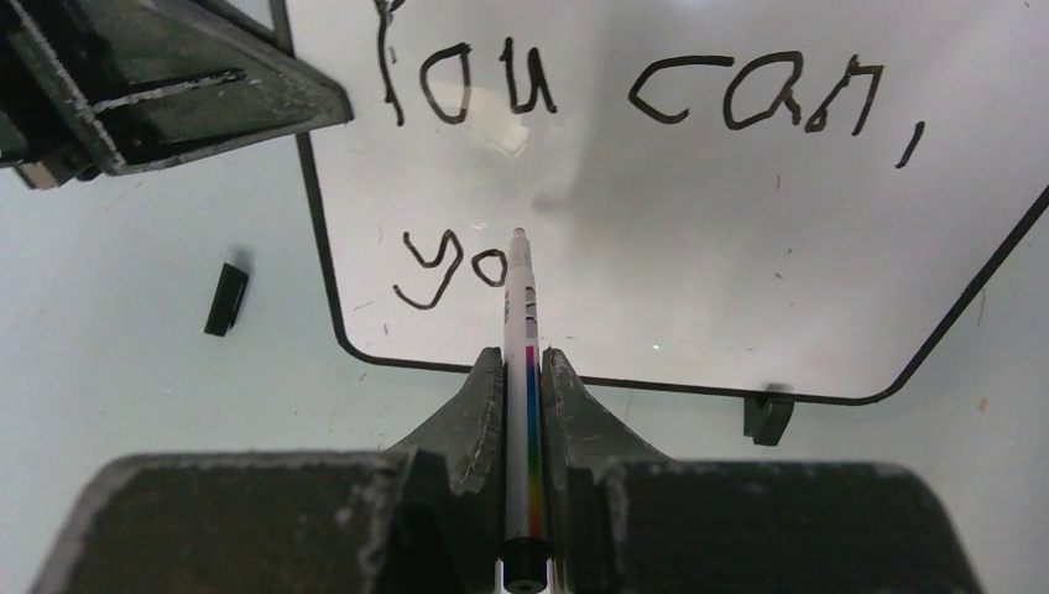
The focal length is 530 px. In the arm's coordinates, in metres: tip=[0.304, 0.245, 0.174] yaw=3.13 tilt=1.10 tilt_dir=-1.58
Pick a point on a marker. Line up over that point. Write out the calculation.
Marker: pixel (526, 547)
Where the gripper would land: (527, 360)
Error right in the picture ≈ -0.001 m
Error up in the picture ≈ -0.037 m
Picture right, in the arm's axes = (cos(yaw), sin(yaw)) = (cos(3.13), sin(3.13)) = (-1.000, 0.012)
Picture up, in the arm's axes = (-sin(yaw), cos(yaw)) = (-0.012, -1.000)
Move = error right · picture right + error up · picture up = -0.001 · (-1.000, 0.012) + (-0.037) · (-0.012, -1.000) = (0.001, 0.037) m
Target = tip + move = (0.304, 0.245) + (0.001, 0.037) = (0.305, 0.282) m
Distance to move = √(0.001² + 0.037²) = 0.037 m
Lined up already (within 0.02 m)? 0.037 ≥ 0.02, so no
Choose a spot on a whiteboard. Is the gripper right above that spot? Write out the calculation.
Whiteboard: pixel (762, 170)
Where the gripper would land: (527, 360)
Error right in the picture ≈ 0.090 m
Error up in the picture ≈ 0.077 m
Picture right, in the arm's axes = (cos(yaw), sin(yaw)) = (cos(3.13), sin(3.13)) = (-1.000, 0.012)
Picture up, in the arm's axes = (-sin(yaw), cos(yaw)) = (-0.012, -1.000)
Move = error right · picture right + error up · picture up = 0.090 · (-1.000, 0.012) + 0.077 · (-0.012, -1.000) = (-0.091, -0.076) m
Target = tip + move = (0.304, 0.245) + (-0.091, -0.076) = (0.213, 0.169) m
Distance to move = √((-0.091)² + (-0.076)²) = 0.119 m
Lined up (within 0.02 m)? 0.119 ≥ 0.02, so no
